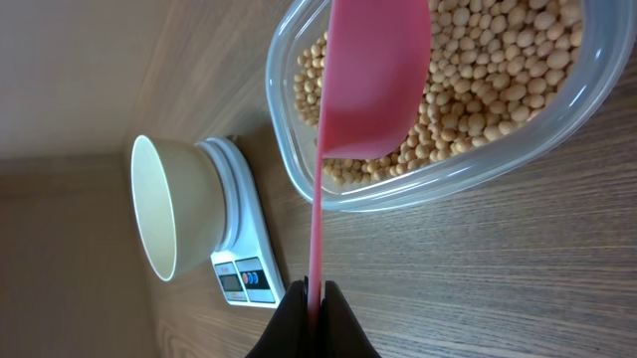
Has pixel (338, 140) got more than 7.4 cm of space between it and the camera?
yes
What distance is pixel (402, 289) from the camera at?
about 23.5 cm
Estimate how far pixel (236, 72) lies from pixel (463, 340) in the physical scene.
about 34.8 cm
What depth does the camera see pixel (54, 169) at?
about 95.0 cm
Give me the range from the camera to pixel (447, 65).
about 15.4 cm
